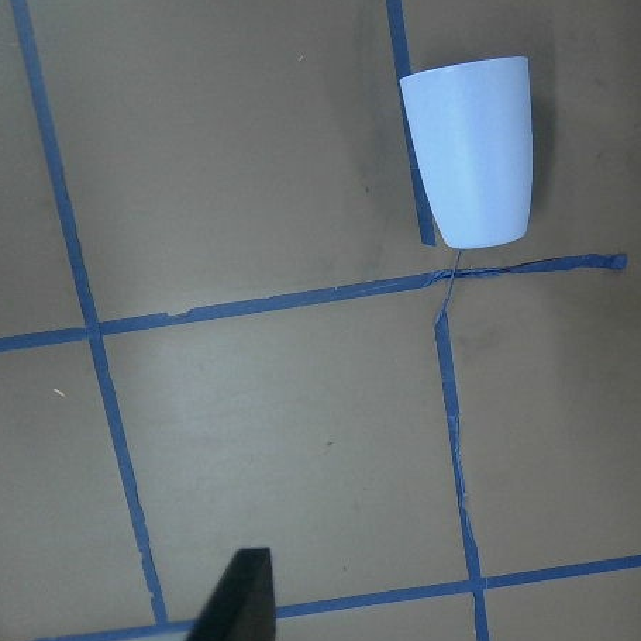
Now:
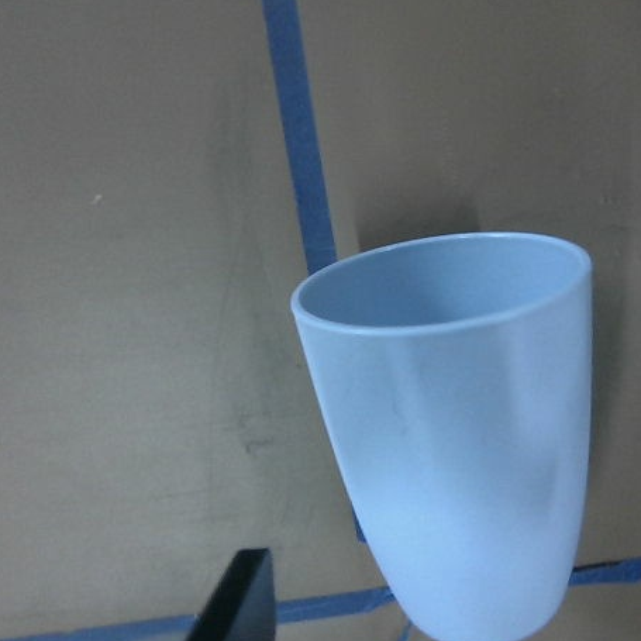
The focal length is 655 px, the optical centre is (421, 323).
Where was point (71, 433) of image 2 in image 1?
[279, 180]
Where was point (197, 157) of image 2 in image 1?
[350, 37]
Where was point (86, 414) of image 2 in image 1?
[288, 170]
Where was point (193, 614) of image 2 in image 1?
[334, 287]
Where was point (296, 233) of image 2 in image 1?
[394, 74]
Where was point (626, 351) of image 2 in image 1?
[556, 136]
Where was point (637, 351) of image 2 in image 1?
[562, 136]
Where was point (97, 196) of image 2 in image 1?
[302, 57]
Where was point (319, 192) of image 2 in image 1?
[405, 54]
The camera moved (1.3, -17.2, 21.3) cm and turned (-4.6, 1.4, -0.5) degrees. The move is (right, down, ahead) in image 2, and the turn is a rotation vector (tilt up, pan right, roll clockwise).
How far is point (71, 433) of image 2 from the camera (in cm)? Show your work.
Same point in image 1: (279, 180)
Lens distortion: small
With the camera's turn undone = (279, 180) rotated by (4.6, -1.4, 0.5) degrees = (260, 121)
Disparity in y = 121 - 433 = -312 px
Pixels from centre = 121 - 323 = -202 px
Depth = (focal length * move down - pixels from centre * move ahead) / disparity = (655 * (-17.2) - (-202) * 21.3) / (-312) = (-11266 - (-4302.6)) / (-312) = -6963.4 / (-312) = 22.3 cm
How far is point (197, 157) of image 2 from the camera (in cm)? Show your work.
Same point in image 1: (350, 37)
Lens distortion: small
With the camera's turn undone = (350, 37) rotated by (4.6, -1.4, 0.5) degrees = (333, -30)
Disparity in y = -30 - 157 = -187 px
Pixels from centre = -30 - 323 = -353 px
Depth = (focal length * move down - pixels from centre * move ahead) / disparity = (655 * (-17.2) - (-353) * 21.3) / (-187) = (-11266 - (-7518.9)) / (-187) = -3747.1 / (-187) = 20.0 cm
